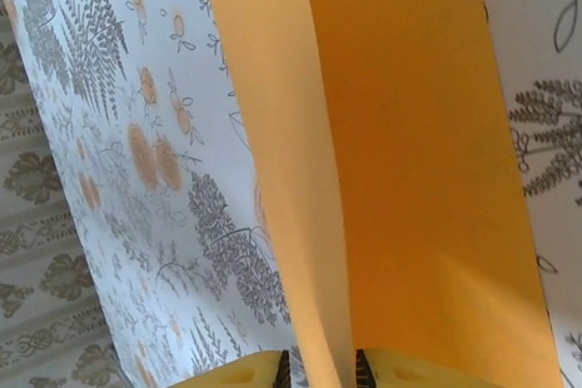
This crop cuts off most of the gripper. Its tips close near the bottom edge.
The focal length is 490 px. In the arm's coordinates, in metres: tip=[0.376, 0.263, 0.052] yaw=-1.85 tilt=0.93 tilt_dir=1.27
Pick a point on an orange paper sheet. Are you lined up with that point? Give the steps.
Orange paper sheet: pixel (348, 9)
Spot straight below the gripper: (453, 295)
Gap right in the picture ≈ -0.036 m
Gap up in the picture ≈ 0.061 m
Picture right, in the arm's axes = (cos(yaw), sin(yaw)) = (cos(-1.85), sin(-1.85)) = (-0.276, -0.961)
Picture up, in the arm's axes = (-sin(yaw), cos(yaw)) = (0.961, -0.276)
Move = gap right × picture right + gap up × picture up = -0.036 × (-0.276, -0.961) + 0.061 × (0.961, -0.276) = (0.069, 0.018) m
Target = tip + move = (0.376, 0.263) + (0.069, 0.018) = (0.445, 0.281) m
Length of the move = √(0.069² + 0.018²) = 0.071 m
Lined up (within 0.02 m)? 0.071 ≥ 0.02, so no
